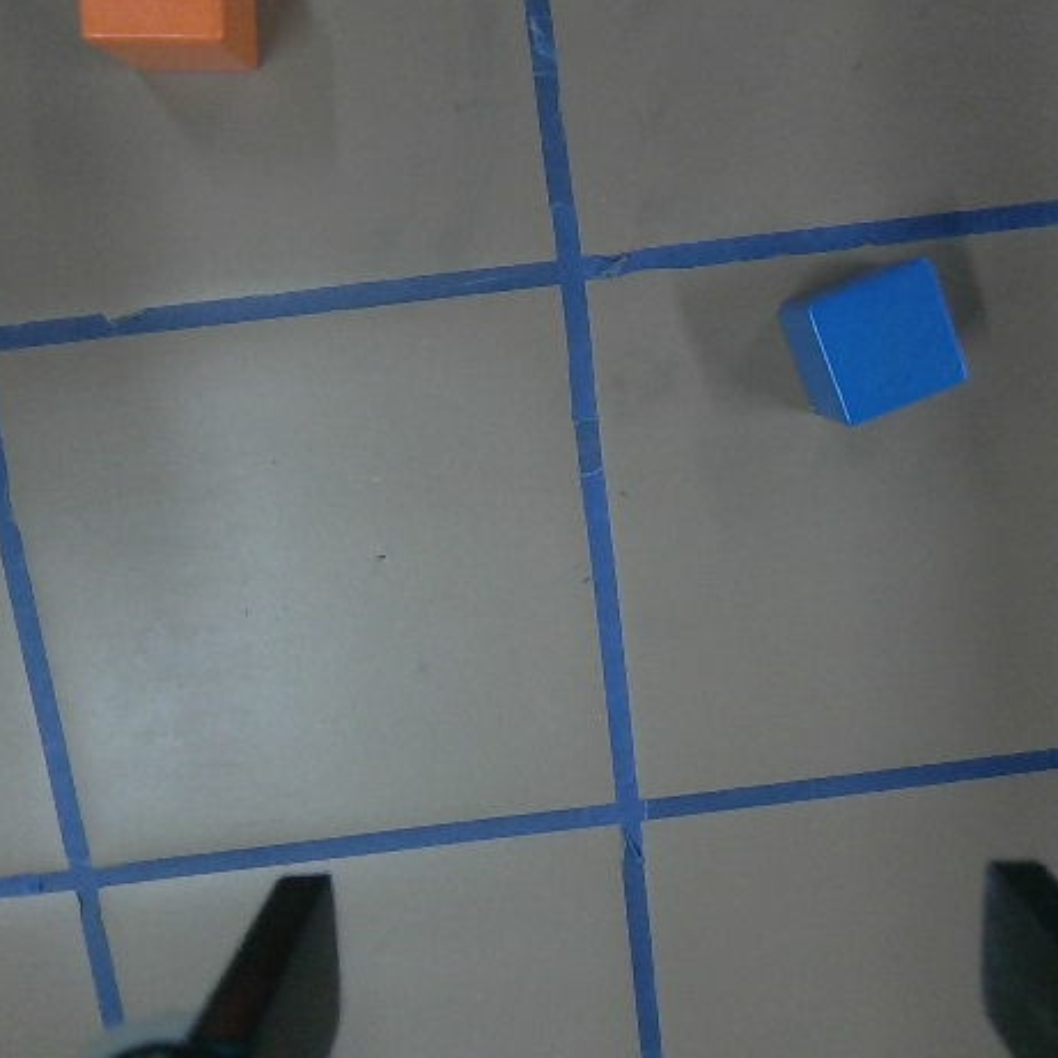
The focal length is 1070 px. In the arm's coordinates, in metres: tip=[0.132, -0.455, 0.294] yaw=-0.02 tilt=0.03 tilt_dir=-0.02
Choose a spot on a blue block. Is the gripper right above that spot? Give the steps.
Blue block: pixel (873, 340)
Where the gripper would land: (582, 564)
Gap right in the image ≈ 0.108 m
Gap up in the image ≈ 0.090 m
Image right, in the arm's axes = (cos(yaw), sin(yaw)) = (cos(-0.02), sin(-0.02)) = (1.000, -0.020)
Image up, in the arm's axes = (-sin(yaw), cos(yaw)) = (0.020, 1.000)
Move = gap right × image right + gap up × image up = 0.108 × (1.000, -0.020) + 0.090 × (0.020, 1.000) = (0.110, 0.088) m
Goal = tip + move = (0.132, -0.455) + (0.110, 0.088) = (0.242, -0.367) m
Length of the move = √(0.110² + 0.088²) = 0.141 m
Lined up (within 0.02 m)? 0.141 ≥ 0.02, so no
